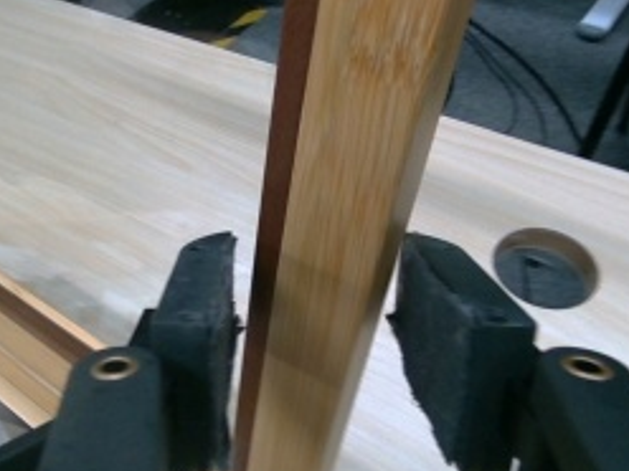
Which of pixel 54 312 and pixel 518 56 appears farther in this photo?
pixel 518 56

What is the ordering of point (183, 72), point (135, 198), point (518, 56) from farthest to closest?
1. point (518, 56)
2. point (183, 72)
3. point (135, 198)

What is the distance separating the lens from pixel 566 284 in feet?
0.935

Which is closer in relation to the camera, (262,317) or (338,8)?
(338,8)

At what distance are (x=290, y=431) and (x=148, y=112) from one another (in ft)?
1.054

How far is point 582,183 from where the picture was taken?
322mm

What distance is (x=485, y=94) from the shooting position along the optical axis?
4.413 ft

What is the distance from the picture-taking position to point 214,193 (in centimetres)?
32.8

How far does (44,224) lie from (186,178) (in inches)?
3.53

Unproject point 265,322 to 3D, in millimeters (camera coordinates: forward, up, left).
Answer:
(96, -15, 9)

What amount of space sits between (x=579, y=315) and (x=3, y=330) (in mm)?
248

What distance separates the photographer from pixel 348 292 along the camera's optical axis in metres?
0.087

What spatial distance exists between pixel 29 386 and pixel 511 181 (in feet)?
0.879

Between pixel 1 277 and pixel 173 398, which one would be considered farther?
pixel 1 277

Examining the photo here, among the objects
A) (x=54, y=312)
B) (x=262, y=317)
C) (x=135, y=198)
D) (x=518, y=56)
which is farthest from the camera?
(x=518, y=56)

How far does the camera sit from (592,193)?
0.317m

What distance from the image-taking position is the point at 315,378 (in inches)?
3.78

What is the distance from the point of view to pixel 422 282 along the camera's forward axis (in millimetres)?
88

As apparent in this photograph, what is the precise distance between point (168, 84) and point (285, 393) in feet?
1.130

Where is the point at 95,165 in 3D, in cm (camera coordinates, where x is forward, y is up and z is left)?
(34.8, 4.6, 14.3)

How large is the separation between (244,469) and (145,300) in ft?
0.573

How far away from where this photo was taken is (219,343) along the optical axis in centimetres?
7.5

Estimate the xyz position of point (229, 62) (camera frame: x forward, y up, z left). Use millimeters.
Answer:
(413, 131, 65)
